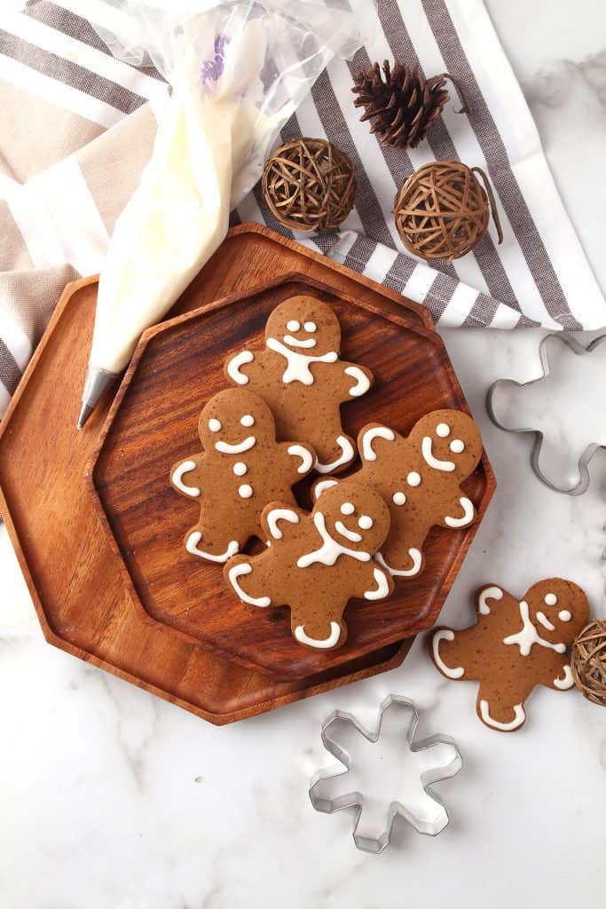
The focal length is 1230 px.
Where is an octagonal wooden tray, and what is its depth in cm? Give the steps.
Position in the image: (174, 438)
Endpoints: (223, 652), (310, 279)
Size in pixels = √((310 - 223)² + (652 - 279)²) = 383 px
True size ≈ 22.4 cm
Distance = focal length · true size / size in pixels = 1230 · 22.4 / 383 = 71.9 cm
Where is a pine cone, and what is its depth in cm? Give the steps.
Position in the image: (402, 102)
Endpoints: (351, 90), (467, 111)
Size in pixels = √((467 - 351)² + (111 - 90)²) = 118 px
True size ≈ 6.9 cm
Distance = focal length · true size / size in pixels = 1230 · 6.9 / 118 = 71.9 cm
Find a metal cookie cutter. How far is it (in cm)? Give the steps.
Position in the image: (381, 803)
Endpoints: (322, 810), (449, 736)
Size in pixels = √((449 - 322)² + (810 - 736)²) = 147 px
True size ≈ 9.2 cm
Distance = focal length · true size / size in pixels = 1230 · 9.2 / 147 = 77.0 cm
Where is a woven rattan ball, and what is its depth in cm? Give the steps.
Position in the image: (444, 210)
Endpoints: (401, 238), (488, 182)
Size in pixels = √((488 - 401)² + (238 - 182)²) = 103 px
True size ≈ 5.9 cm
Distance = focal length · true size / size in pixels = 1230 · 5.9 / 103 = 70.5 cm
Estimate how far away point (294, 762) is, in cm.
77.2
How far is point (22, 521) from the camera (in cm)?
73.5
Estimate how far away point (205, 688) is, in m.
0.745
